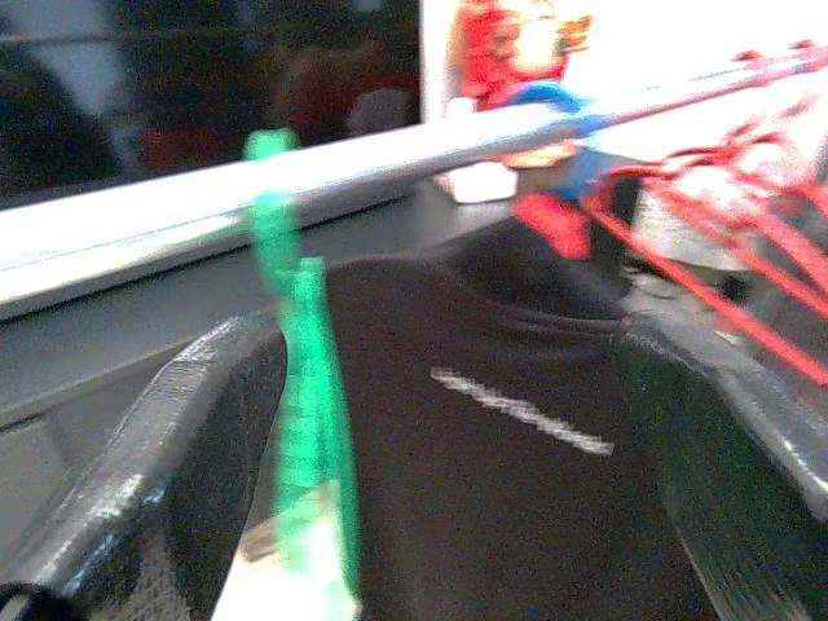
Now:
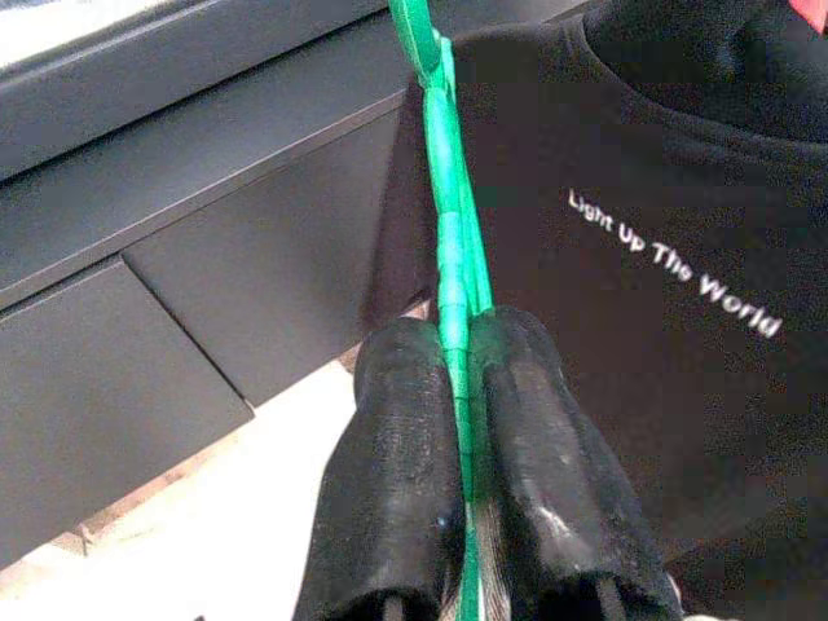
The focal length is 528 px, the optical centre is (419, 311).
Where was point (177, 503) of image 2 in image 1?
out of view
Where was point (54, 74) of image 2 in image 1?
hidden
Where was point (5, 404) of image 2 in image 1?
out of view
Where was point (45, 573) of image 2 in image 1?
out of view
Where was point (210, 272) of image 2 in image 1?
hidden
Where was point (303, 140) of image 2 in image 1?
hidden
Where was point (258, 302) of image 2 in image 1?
hidden
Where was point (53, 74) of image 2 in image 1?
hidden
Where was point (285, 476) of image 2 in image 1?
out of view
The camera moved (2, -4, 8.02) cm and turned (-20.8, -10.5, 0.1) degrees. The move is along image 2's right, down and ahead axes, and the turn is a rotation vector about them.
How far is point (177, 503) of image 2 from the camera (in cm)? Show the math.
In image 1: out of view, so can't triangulate
Depth by eye ≈ 90.4 cm
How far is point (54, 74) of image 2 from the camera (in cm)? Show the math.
In image 1: hidden, so can't triangulate
Depth by eye ≈ 51.2 cm
